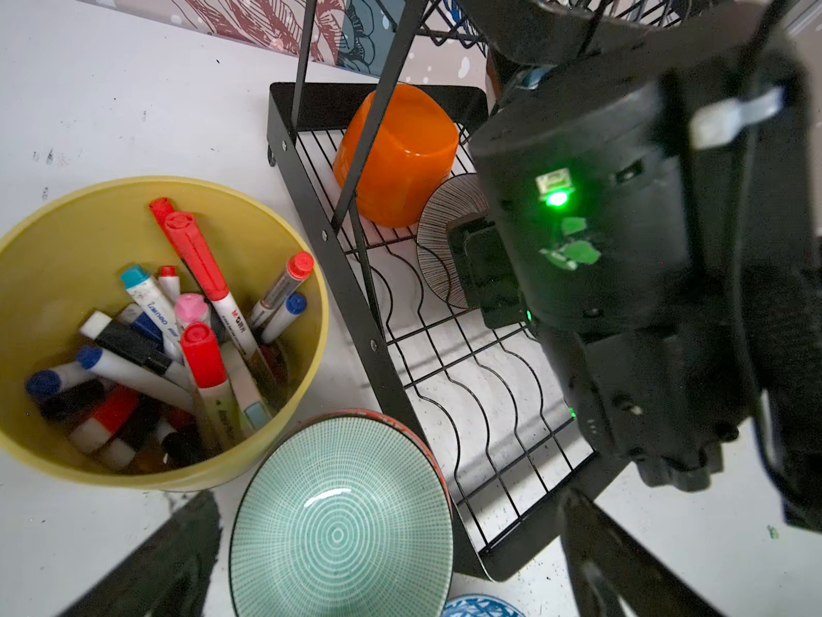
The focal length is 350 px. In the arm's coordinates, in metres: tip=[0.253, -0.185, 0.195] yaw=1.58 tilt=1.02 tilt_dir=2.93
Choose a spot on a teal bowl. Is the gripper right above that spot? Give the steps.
Teal bowl: pixel (342, 527)
Going straight down, the gripper lands at: (303, 513)
Offset right in the picture ≈ 0.026 m
Offset up in the picture ≈ -0.007 m
Picture right, in the arm's axes = (cos(yaw), sin(yaw)) = (cos(1.58), sin(1.58)) = (-0.009, 1.000)
Picture up, in the arm's axes = (-sin(yaw), cos(yaw)) = (-1.000, -0.009)
Move = offset right · picture right + offset up · picture up = 0.026 · (-0.009, 1.000) + (-0.007) · (-1.000, -0.009) = (0.007, 0.026) m
Target = tip + move = (0.253, -0.185) + (0.007, 0.026) = (0.260, -0.159) m
Distance to move = √(0.007² + 0.026²) = 0.027 m
Lined up (within 0.02 m)? 0.027 ≥ 0.02, so no
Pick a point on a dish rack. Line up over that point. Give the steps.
Dish rack: pixel (463, 380)
Going straight down, the gripper lands at: (303, 513)
Offset right in the picture ≈ 0.143 m
Offset up in the picture ≈ 0.102 m
Picture right, in the arm's axes = (cos(yaw), sin(yaw)) = (cos(1.58), sin(1.58)) = (-0.009, 1.000)
Picture up, in the arm's axes = (-sin(yaw), cos(yaw)) = (-1.000, -0.009)
Move = offset right · picture right + offset up · picture up = 0.143 · (-0.009, 1.000) + 0.102 · (-1.000, -0.009) = (-0.103, 0.142) m
Target = tip + move = (0.253, -0.185) + (-0.103, 0.142) = (0.150, -0.043) m
Distance to move = √((-0.103)² + 0.142²) = 0.175 m
Lined up before the move (within 0.02 m)? 0.175 ≥ 0.02, so no
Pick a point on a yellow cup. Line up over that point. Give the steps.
Yellow cup: pixel (44, 278)
Going straight down, the gripper lands at: (303, 513)
Offset right in the picture ≈ -0.122 m
Offset up in the picture ≈ 0.076 m
Picture right, in the arm's axes = (cos(yaw), sin(yaw)) = (cos(1.58), sin(1.58)) = (-0.009, 1.000)
Picture up, in the arm's axes = (-sin(yaw), cos(yaw)) = (-1.000, -0.009)
Move = offset right · picture right + offset up · picture up = -0.122 · (-0.009, 1.000) + 0.076 · (-1.000, -0.009) = (-0.075, -0.123) m
Target = tip + move = (0.253, -0.185) + (-0.075, -0.123) = (0.178, -0.308) m
Distance to move = √((-0.075)² + (-0.123)²) = 0.144 m
Lined up before the move (within 0.02 m)? 0.144 ≥ 0.02, so no
